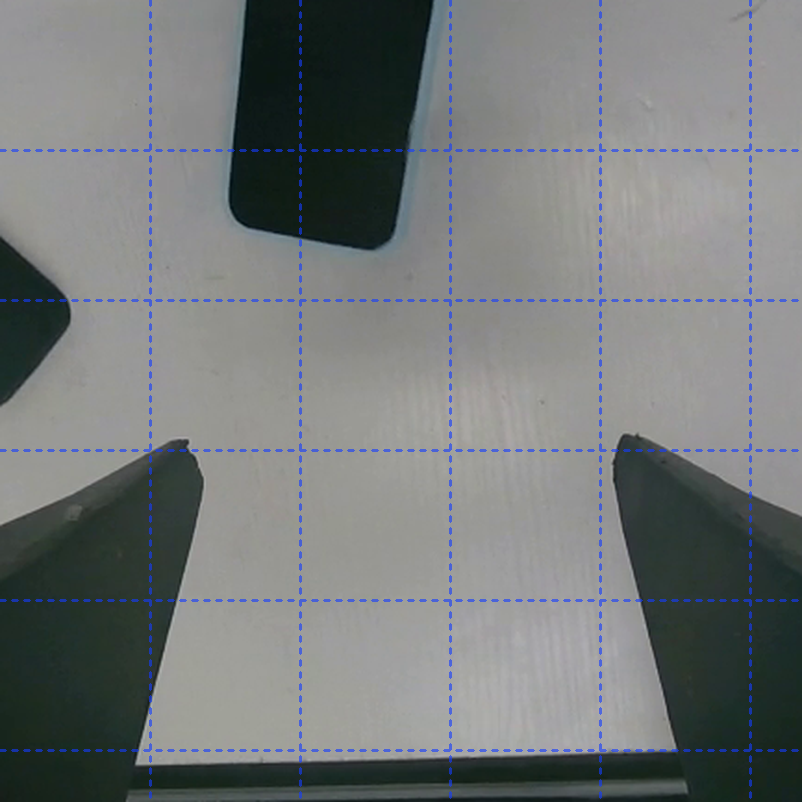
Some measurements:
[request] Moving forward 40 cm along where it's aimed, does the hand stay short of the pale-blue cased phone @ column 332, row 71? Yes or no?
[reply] no
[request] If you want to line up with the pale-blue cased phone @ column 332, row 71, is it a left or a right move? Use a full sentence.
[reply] From the hand's current position, the pale-blue cased phone @ column 332, row 71 is to the left.
